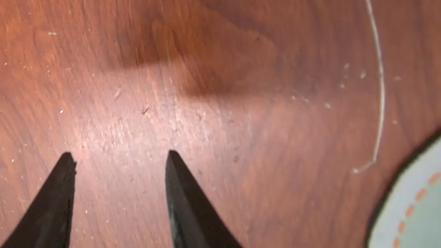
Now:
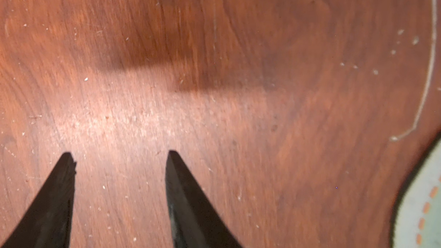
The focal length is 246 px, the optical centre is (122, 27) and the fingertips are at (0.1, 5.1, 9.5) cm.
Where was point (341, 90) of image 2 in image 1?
[296, 123]
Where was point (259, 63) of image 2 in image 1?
[214, 97]
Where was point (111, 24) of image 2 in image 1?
[78, 61]
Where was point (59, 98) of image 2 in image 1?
[40, 129]
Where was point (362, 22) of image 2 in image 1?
[308, 57]
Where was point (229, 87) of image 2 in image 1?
[189, 119]
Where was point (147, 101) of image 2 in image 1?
[116, 131]
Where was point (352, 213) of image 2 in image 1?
[324, 245]
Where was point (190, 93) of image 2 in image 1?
[154, 125]
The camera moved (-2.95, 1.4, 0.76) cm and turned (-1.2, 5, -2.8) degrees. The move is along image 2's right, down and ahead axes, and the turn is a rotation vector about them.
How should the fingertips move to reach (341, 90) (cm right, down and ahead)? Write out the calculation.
Same point in image 1: (296, 123)
Lens distortion: small
Without the rotation = (296, 123) rotated by (1.2, -5, 2.8) degrees = (260, 119)
Shift in x = 260 - 341 = -81 px
Pixels from centre = 260 - 122 = 138 px
Depth = (focal length × move right - pixels from centre × move ahead) / shift = (246 × (-2.95) - 138 × 0.76) / (-81) = (-725.7 - 104.88) / (-81) = -830.58 / (-81) = 10.3 cm
Right of the camera = (x - centre x) × depth / focal length = (341 - 122) × 10.3 / 246 = 9.2 cm
Down from the camera = (y - centre y) × depth / focal length = (90 - 27) × 10.3 / 246 = 2.6 cm
From the fingertips = (right, down, depth) - fingertips = (9.2, 2.6, 10.3) - (0.1, 5.1, 9.5) = (9.1, -2.5, 0.8) cm
Between the fingers? no
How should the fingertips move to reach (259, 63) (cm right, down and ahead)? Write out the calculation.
Same point in image 1: (214, 97)
Lens distortion: small
Without the rotation = (214, 97) rotated by (1.2, -5, 2.8) degrees = (187, 93)
Shift in x = 187 - 259 = -72 px
Pixels from centre = 187 - 122 = 65 px
Depth = (focal length × move right - pixels from centre × move ahead) / shift = (246 × (-2.95) - 65 × 0.76) / (-72) = (-725.7 - 49.4) / (-72) = -775.1 / (-72) = 10.8 cm
Right of the camera = (x - centre x) × depth / focal length = (259 - 122) × 10.8 / 246 = 6.0 cm
Down from the camera = (y - centre y) × depth / focal length = (63 - 27) × 10.8 / 246 = 1.6 cm
From the fingertips = (right, down, depth) - fingertips = (6.0, 1.6, 10.8) - (0.1, 5.1, 9.5) = (5.9, -3.5, 1.3) cm
Between the fingers? no
